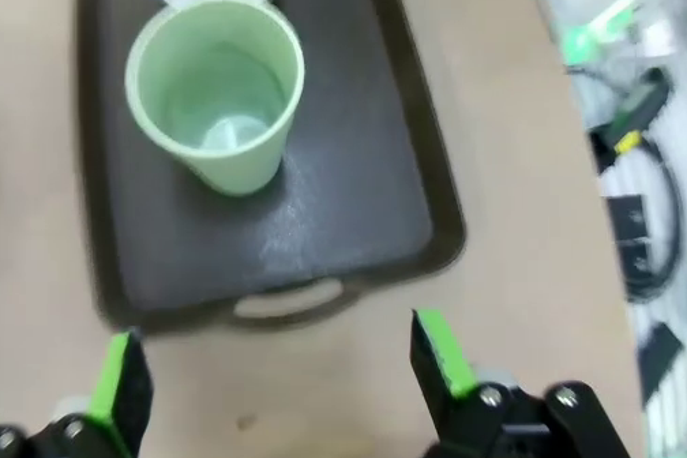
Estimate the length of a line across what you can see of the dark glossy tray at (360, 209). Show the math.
True size ≈ 28.6 cm
Opposite edges: (79, 125), (421, 75)
Size in the image = √((421 - 79)² + (125 - 75)²) = 346 px
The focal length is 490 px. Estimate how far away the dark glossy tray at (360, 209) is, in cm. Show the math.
Depth = focal length × true size / size in the image = 490 × 28.6 / 346 = 40.5 cm
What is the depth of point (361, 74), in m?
0.421
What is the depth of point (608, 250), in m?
0.405
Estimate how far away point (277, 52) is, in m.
0.273
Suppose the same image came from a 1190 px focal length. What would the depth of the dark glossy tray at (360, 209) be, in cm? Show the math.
Depth = focal length × true size / size in the image = 1190 × 28.6 / 346 = 98.4 cm
